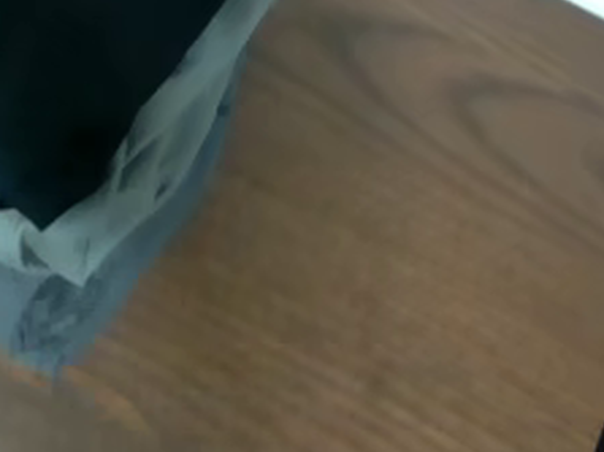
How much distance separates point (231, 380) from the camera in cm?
45.7

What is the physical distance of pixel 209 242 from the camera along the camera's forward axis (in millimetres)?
470

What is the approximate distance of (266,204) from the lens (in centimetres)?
48.6

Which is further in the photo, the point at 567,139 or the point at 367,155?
the point at 567,139

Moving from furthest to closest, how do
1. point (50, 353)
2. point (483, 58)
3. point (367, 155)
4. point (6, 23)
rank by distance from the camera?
point (483, 58), point (367, 155), point (50, 353), point (6, 23)

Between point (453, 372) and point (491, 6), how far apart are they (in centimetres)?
23.2

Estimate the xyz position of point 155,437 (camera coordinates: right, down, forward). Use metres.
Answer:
(-0.073, 0.103, 0.438)

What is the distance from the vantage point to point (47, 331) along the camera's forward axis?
402 millimetres

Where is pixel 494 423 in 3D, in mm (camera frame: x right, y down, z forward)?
(100, 104, 500)

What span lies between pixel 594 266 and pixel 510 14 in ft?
0.538

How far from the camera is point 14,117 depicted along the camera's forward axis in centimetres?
35.0

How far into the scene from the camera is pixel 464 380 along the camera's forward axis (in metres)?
0.501

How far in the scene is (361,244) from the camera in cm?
50.0

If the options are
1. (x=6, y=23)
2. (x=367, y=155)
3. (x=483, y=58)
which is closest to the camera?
(x=6, y=23)

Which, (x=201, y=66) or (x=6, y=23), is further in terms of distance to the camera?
(x=201, y=66)

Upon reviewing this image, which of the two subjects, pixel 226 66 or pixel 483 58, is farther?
pixel 483 58

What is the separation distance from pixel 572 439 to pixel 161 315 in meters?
0.237

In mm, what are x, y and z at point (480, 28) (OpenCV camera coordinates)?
(110, -125, 562)

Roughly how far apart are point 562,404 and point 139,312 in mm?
240

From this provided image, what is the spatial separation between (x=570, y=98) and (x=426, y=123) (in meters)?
0.102

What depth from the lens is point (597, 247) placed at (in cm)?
55.0

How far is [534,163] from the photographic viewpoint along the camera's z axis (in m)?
0.550

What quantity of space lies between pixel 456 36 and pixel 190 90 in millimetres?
216
